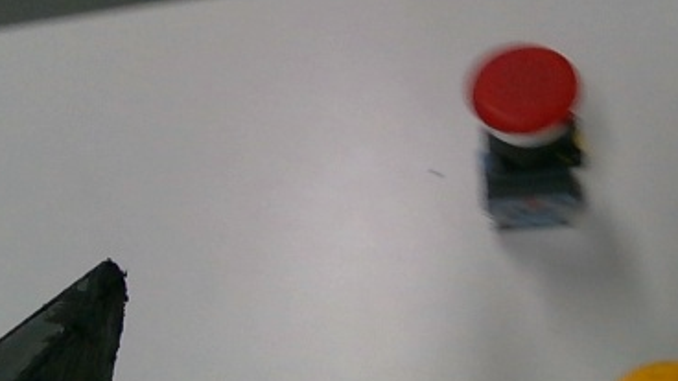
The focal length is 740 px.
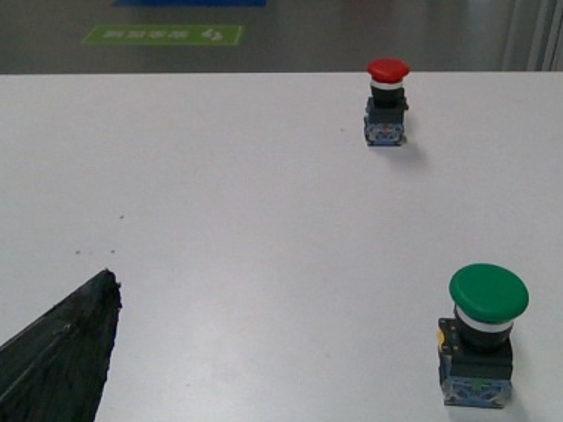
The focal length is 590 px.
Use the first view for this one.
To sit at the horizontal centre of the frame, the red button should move left.
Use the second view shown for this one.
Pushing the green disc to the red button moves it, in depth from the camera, farther
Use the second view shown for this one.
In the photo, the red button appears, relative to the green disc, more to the left.
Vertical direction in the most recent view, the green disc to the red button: up.
